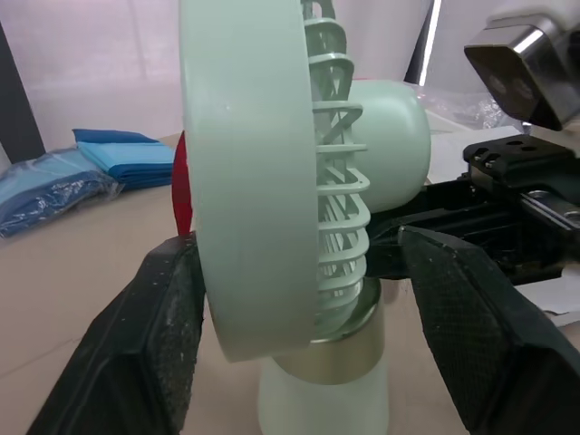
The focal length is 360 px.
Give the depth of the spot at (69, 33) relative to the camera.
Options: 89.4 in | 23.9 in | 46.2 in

23.9 in

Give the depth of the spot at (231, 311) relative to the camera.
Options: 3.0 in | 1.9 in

3.0 in

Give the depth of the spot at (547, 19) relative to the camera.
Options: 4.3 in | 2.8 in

4.3 in

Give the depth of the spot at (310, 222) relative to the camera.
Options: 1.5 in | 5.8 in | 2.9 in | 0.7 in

2.9 in

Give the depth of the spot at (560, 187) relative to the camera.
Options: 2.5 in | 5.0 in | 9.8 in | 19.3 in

5.0 in

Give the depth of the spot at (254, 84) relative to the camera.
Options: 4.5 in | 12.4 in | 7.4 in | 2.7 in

2.7 in

